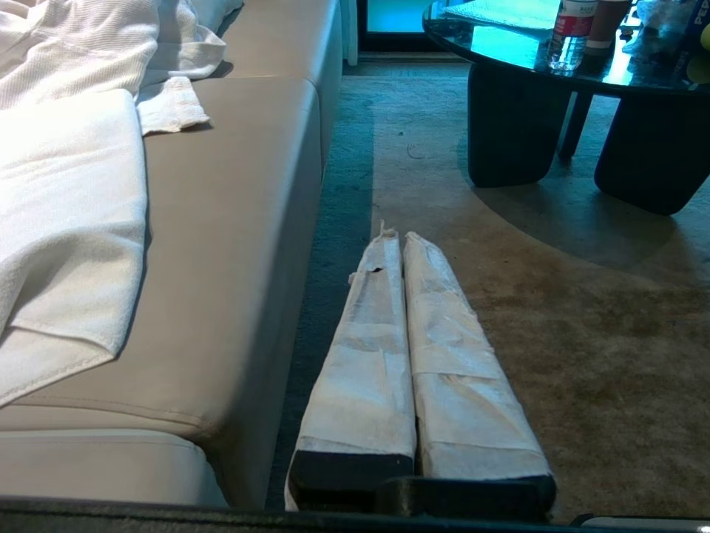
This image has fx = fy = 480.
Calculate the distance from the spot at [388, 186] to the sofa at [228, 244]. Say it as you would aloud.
Ninety-nine centimetres

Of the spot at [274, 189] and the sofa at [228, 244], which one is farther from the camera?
The spot at [274, 189]

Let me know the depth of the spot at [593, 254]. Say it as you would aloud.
One hundred twenty centimetres

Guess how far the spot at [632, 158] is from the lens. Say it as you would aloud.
One hundred thirty-two centimetres

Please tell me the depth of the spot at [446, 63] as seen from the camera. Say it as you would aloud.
Two hundred thirty-one centimetres

